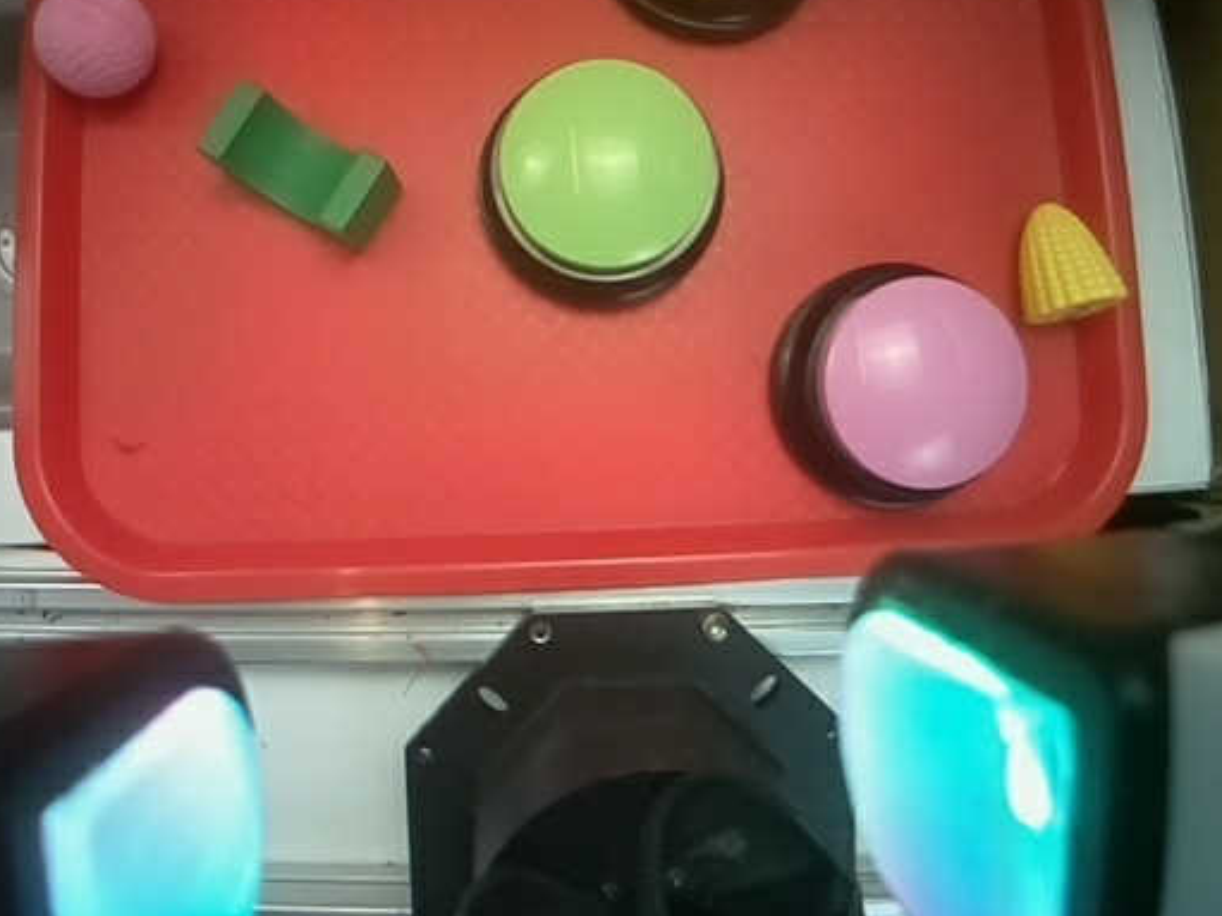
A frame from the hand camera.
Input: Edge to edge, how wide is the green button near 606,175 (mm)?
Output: roughly 77 mm
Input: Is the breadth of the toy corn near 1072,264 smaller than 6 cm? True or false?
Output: true
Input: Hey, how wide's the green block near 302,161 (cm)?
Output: I'd say 3.0 cm.
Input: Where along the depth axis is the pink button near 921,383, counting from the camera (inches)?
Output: Maybe 9.8 in.
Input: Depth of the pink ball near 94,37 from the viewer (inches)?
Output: Roughly 10.1 in.
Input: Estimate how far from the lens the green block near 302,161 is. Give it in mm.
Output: 276 mm or so.
